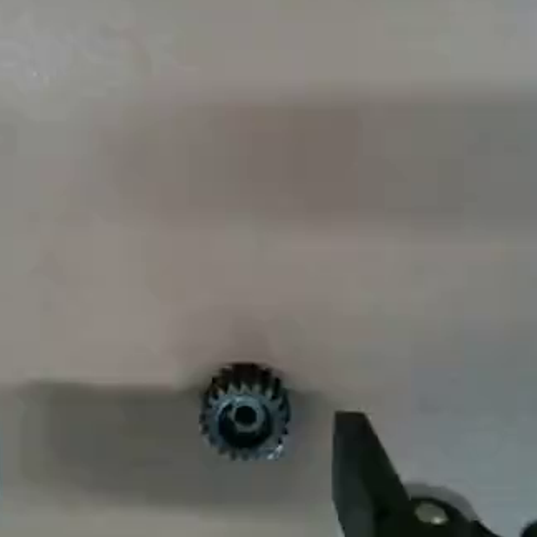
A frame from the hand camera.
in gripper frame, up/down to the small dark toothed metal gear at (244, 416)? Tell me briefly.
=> 2 millimeters up in the wrist view.
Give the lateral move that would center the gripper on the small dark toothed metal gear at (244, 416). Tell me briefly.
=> 19 millimeters right or so.
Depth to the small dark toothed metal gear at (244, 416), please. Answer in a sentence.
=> It's roughly 156 millimeters from the lens.
